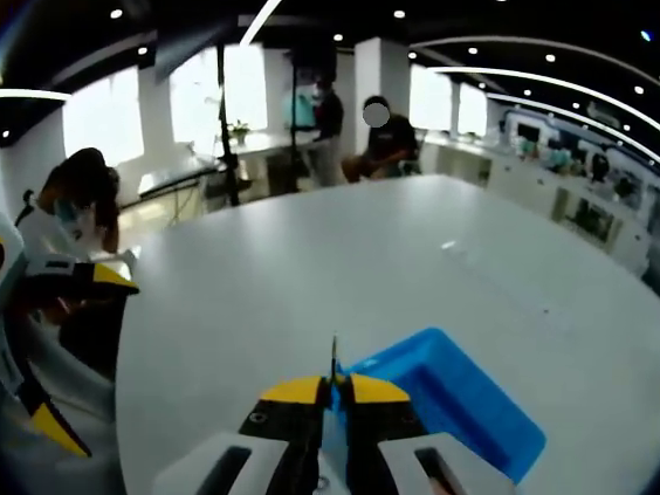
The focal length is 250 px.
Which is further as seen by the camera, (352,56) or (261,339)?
(352,56)

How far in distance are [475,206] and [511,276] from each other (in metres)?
0.376

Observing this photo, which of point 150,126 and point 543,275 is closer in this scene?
point 543,275

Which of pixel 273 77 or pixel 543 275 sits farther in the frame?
pixel 273 77

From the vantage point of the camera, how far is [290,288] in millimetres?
367

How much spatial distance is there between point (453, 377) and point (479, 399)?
3.7 cm

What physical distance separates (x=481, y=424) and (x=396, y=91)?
155.85 inches

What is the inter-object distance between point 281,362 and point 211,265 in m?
0.252

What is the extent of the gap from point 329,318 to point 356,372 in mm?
122

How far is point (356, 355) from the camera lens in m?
0.262

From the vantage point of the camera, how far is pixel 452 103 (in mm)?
4075

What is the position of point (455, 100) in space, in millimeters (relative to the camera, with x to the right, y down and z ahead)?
(2605, -3106, 4051)

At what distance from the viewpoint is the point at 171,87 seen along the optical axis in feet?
8.192

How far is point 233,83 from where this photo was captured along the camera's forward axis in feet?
9.733

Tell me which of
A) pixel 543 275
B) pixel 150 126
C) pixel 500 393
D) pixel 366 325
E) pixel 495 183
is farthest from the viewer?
pixel 150 126

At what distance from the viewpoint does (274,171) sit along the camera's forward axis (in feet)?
8.165

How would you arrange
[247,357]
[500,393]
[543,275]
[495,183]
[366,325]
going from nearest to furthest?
[500,393], [247,357], [366,325], [543,275], [495,183]

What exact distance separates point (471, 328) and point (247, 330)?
11.58 inches

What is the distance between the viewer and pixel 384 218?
0.582m

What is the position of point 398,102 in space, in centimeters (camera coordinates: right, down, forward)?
(102.9, -221.7, 322.7)

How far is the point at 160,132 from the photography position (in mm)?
2766

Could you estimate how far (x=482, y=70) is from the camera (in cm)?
302.2

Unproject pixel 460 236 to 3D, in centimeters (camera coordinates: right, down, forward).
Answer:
(29.1, -2.5, 50.2)
